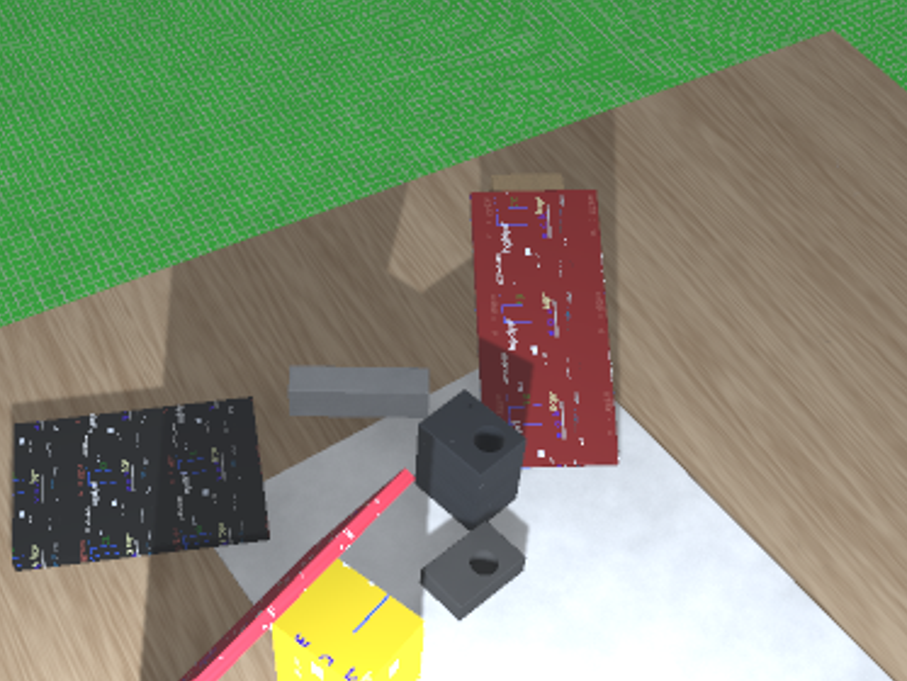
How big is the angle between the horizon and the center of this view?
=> About 49°
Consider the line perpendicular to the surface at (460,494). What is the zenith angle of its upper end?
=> About 90°
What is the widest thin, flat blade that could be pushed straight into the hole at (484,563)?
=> About 0.02 m
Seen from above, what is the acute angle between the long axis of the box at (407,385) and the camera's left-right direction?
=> About 1°
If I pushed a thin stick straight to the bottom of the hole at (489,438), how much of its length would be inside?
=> About 0.03 m
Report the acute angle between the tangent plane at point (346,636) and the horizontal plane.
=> About 0°
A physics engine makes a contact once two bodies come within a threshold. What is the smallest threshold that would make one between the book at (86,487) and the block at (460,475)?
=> About 0.11 m
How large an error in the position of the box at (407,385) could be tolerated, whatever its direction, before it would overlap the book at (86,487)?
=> About 0.03 m
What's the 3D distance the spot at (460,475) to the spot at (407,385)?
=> About 0.11 m
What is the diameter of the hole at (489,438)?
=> About 0.02 m
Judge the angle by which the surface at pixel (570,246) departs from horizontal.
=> About 20°
